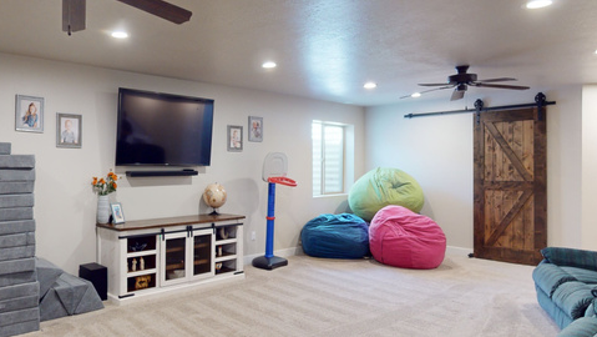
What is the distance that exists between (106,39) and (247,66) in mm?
1670

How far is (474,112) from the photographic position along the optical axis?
749 cm

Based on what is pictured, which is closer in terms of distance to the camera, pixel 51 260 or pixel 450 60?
pixel 51 260

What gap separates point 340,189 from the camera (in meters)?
8.22

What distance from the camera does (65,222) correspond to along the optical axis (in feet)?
13.6

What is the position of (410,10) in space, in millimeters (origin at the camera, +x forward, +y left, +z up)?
(3491, -682, 1051)

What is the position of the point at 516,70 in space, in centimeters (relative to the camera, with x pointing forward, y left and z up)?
(573, -218, 100)

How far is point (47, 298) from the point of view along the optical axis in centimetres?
340

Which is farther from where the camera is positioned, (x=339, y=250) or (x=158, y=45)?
(x=339, y=250)

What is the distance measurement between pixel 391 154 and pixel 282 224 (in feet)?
7.91

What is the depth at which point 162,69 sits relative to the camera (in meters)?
4.86

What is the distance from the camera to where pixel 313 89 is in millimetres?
6468

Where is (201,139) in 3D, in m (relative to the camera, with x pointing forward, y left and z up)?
(5.50, 1.24, 0.36)

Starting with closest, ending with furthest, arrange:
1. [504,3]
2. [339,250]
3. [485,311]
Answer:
[504,3] < [485,311] < [339,250]

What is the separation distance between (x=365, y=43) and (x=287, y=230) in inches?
133

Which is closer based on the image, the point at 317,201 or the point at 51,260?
the point at 51,260

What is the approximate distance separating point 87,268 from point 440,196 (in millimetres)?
5535

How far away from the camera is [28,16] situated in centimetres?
293

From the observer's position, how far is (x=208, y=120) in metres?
5.56

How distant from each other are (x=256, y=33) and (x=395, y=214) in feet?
12.4

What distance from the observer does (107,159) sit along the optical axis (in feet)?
15.1

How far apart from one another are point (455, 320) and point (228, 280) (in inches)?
91.5

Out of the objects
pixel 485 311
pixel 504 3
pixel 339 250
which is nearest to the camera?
pixel 504 3
